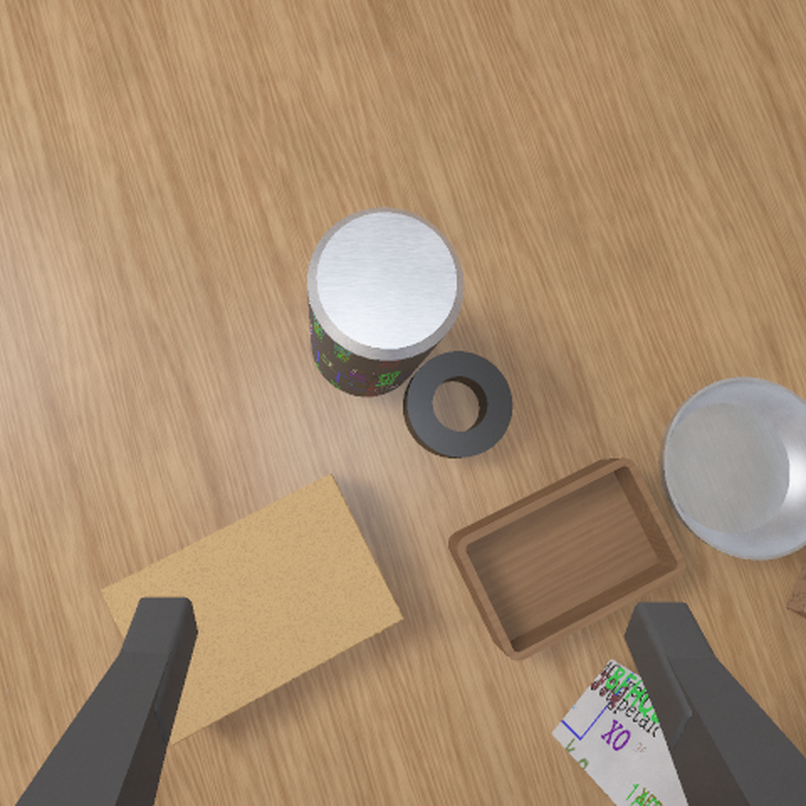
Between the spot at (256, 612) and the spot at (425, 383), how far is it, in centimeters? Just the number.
15.5
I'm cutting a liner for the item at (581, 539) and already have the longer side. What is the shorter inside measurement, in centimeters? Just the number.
6.3
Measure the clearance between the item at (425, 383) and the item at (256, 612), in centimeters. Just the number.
5.3
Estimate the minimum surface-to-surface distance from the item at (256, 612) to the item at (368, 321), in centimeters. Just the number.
4.8
